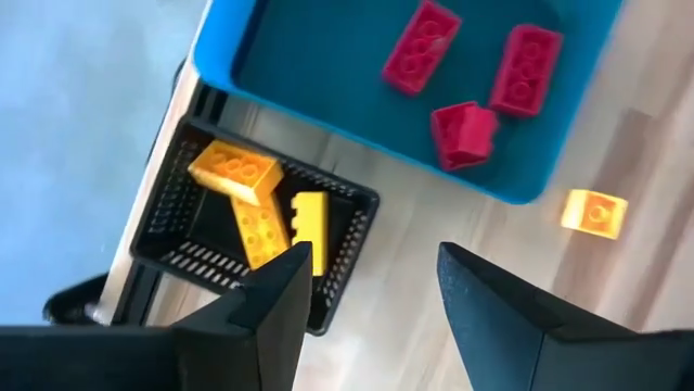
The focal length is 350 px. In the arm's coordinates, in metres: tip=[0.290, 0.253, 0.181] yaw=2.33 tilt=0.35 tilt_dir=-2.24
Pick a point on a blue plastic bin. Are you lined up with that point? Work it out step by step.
Blue plastic bin: at (293, 53)
Going straight down, the gripper lands at: (374, 224)
Offset right in the picture ~ -0.069 m
Offset up in the picture ~ 0.141 m
Picture right, in the arm's axes = (cos(yaw), sin(yaw)) = (cos(2.33), sin(2.33)) = (-0.688, 0.725)
Picture up, in the arm's axes = (-sin(yaw), cos(yaw)) = (-0.725, -0.688)
Move = offset right * picture right + offset up * picture up = -0.069 * (-0.688, 0.725) + 0.141 * (-0.725, -0.688) = (-0.055, -0.147) m
Goal = tip + move = (0.290, 0.253) + (-0.055, -0.147) = (0.235, 0.106) m
Distance to move = sqrt((-0.055)**2 + (-0.147)**2) = 0.157 m
Lined up (within 0.02 m)? 0.157 >= 0.02, so no
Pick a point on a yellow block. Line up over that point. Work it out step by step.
Yellow block: at (240, 173)
Going straight down, the gripper lands at: (374, 224)
Offset right in the picture ~ -0.102 m
Offset up in the picture ~ 0.038 m
Picture right, in the arm's axes = (cos(yaw), sin(yaw)) = (cos(2.33), sin(2.33)) = (-0.688, 0.725)
Picture up, in the arm's axes = (-sin(yaw), cos(yaw)) = (-0.725, -0.688)
Move = offset right * picture right + offset up * picture up = -0.102 * (-0.688, 0.725) + 0.038 * (-0.725, -0.688) = (0.043, -0.100) m
Goal = tip + move = (0.290, 0.253) + (0.043, -0.100) = (0.333, 0.153) m
Distance to move = sqrt(0.043**2 + (-0.100)**2) = 0.109 m
Lined up already (within 0.02 m)? 0.109 >= 0.02, so no
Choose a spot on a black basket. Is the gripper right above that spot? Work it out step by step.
Black basket: at (187, 243)
Going straight down, the gripper lands at: (374, 224)
Offset right in the picture ~ -0.158 m
Offset up in the picture ~ -0.020 m
Picture right, in the arm's axes = (cos(yaw), sin(yaw)) = (cos(2.33), sin(2.33)) = (-0.688, 0.725)
Picture up, in the arm's axes = (-sin(yaw), cos(yaw)) = (-0.725, -0.688)
Move = offset right * picture right + offset up * picture up = -0.158 * (-0.688, 0.725) + (-0.020) * (-0.725, -0.688) = (0.123, -0.101) m
Goal = tip + move = (0.290, 0.253) + (0.123, -0.101) = (0.413, 0.152) m
Distance to move = sqrt(0.123**2 + (-0.101)**2) = 0.159 m
Lined up (within 0.02 m)? 0.159 >= 0.02, so no
